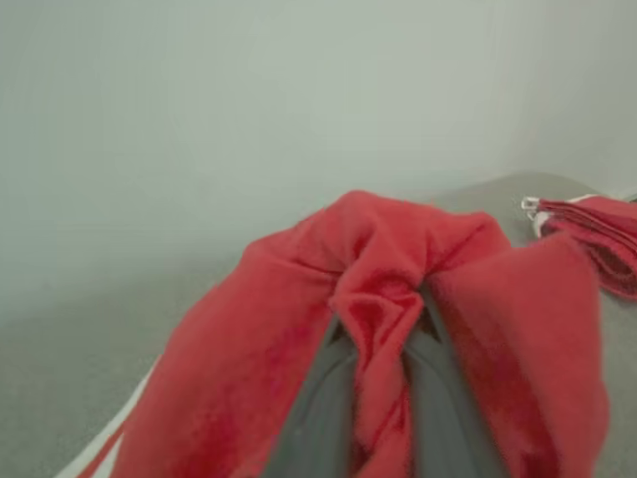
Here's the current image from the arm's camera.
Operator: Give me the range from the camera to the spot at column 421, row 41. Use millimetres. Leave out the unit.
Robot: 513
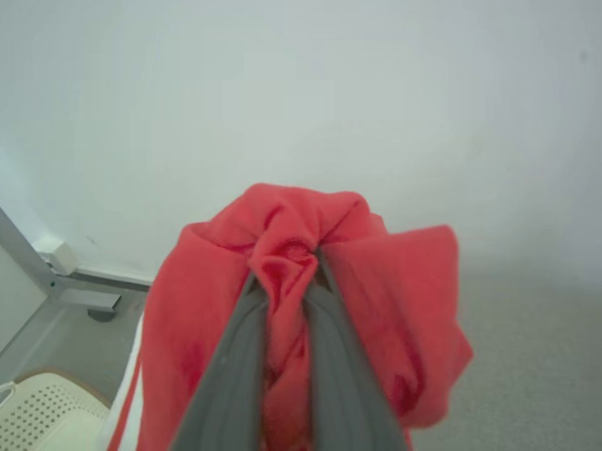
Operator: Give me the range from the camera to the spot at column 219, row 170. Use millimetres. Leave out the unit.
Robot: 520
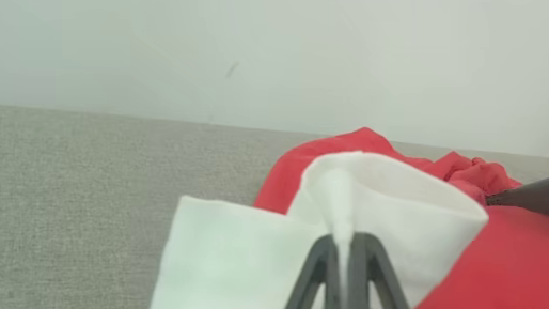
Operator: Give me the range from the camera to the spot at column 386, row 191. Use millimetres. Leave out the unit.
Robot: 115
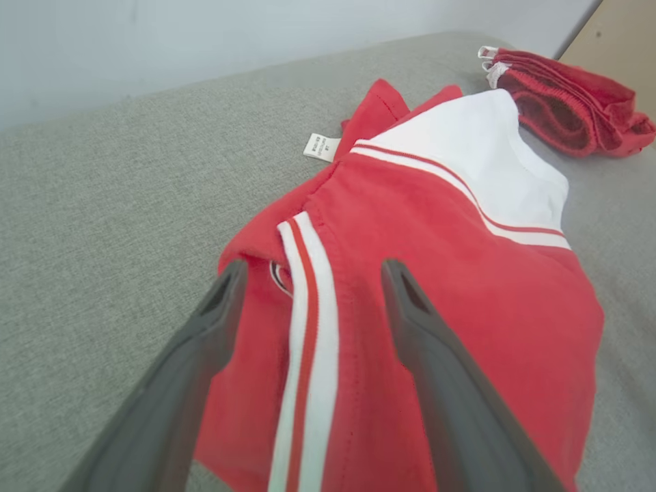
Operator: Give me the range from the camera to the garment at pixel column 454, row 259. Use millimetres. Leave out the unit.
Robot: 154
